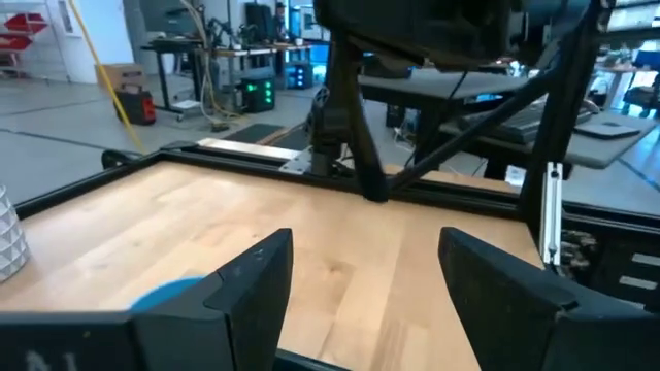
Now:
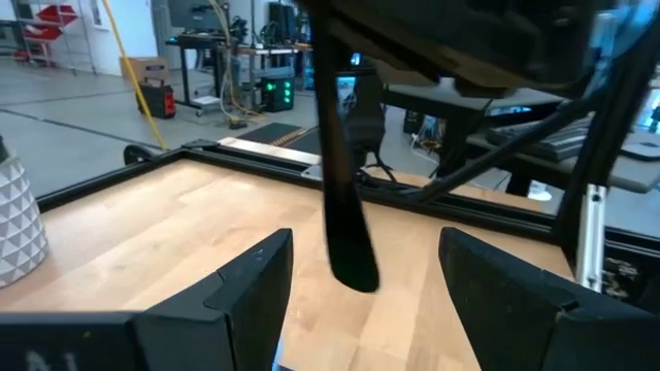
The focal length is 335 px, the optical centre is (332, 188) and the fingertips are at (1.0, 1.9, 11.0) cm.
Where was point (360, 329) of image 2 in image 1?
[336, 307]
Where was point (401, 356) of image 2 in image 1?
[374, 328]
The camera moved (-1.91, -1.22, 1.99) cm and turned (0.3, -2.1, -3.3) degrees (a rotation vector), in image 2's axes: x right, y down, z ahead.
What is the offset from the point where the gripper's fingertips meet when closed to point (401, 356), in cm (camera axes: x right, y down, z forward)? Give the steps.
Match in image 1: (374, 328)
Lens distortion: small
Corrected for the turn = (374, 328) rotated by (-0.3, 2.1, 3.3) degrees = (378, 333)
Parallax in x = 378 - 401 = -23 px
Pixels from centre = 378 - 332 = 46 px
Depth = (focal length · move right - pixels from centre · move ahead) / parallax = (335 · (-1.91) - 46 · 1.99) / (-23) = (-639.85 - 91.54) / (-23) = -731.39 / (-23) = 31.8 cm
Right of the camera ≈ 6.6 cm
Down from the camera ≈ 16.1 cm
From the fingertips = (right, down, depth) - fingertips = (6.6, 16.1, 31.8) - (1.0, 1.9, 11.0) = (5.6, 14.2, 20.8) cm
Between the fingers? no
